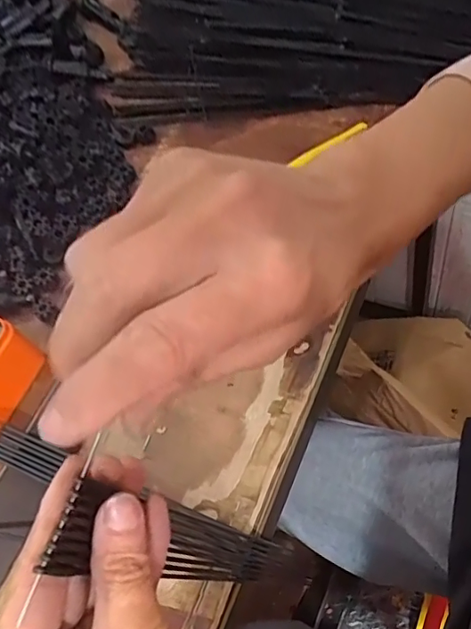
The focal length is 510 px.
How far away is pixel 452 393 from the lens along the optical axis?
0.98 meters

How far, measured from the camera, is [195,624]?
0.35 metres

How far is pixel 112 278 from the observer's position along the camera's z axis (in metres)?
0.18

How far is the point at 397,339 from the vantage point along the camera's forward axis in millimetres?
990

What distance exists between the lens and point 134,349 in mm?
164

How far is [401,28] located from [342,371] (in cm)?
43.0

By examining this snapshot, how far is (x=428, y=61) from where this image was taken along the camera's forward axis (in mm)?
565

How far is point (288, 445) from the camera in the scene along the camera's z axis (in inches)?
16.09

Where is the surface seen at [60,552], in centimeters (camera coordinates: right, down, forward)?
(-6.2, 8.7, 18.7)

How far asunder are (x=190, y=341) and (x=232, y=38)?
529mm

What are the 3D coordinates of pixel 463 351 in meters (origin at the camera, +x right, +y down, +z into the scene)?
(0.447, 0.073, 0.965)

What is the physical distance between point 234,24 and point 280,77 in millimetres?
68

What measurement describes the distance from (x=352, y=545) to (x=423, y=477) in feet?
0.35

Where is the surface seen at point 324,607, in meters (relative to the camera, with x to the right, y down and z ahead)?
(0.169, 0.594, 0.919)

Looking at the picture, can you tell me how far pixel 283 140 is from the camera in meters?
0.59

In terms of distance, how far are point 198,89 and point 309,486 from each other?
0.41m

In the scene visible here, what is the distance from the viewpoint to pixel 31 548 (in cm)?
18.7
